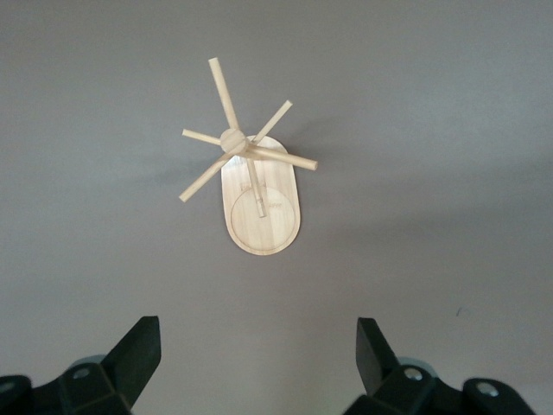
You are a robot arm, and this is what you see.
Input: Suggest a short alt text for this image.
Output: Wooden stand with radiating pegs on grey surface
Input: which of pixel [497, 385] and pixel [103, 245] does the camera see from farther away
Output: pixel [103, 245]
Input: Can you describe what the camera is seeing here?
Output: A light wooden object with an oval-shaped base and several round pegs spreading out from a central hub sits on a plain grey surface. Two black gripper parts reach in from the bottom left and bottom right corners. Nothing is being held, and the rest of the surface is mostly bare.
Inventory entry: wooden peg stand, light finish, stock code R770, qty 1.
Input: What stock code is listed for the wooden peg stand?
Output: The stock code listed is R770.
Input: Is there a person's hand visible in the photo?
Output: No, there is no hand in view.
